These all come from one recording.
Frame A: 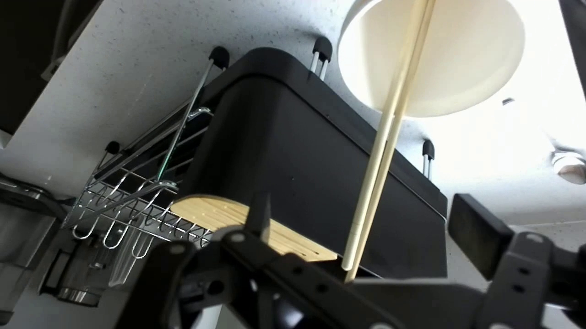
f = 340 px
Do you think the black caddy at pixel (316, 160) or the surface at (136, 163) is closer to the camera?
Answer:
the black caddy at pixel (316, 160)
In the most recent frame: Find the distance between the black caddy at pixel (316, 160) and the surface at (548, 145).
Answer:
29.5 cm
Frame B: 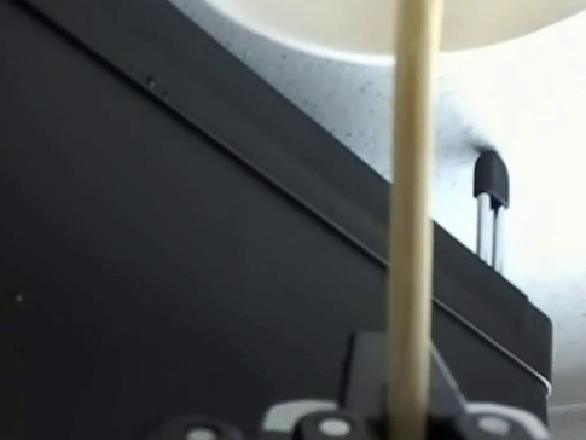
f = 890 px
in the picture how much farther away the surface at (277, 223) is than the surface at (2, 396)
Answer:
8.7 cm
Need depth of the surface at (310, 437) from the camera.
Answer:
12.5 cm
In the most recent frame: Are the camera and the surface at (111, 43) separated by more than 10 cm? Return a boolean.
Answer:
true
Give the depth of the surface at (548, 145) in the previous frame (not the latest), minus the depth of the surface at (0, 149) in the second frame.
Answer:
19.5 cm
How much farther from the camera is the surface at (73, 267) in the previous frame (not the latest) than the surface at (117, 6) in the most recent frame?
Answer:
98.0 cm
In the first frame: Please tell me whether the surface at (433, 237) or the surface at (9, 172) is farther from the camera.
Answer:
the surface at (9, 172)
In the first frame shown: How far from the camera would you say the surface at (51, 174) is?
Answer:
80.0 cm
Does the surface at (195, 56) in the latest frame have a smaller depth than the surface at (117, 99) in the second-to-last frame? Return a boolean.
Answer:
true
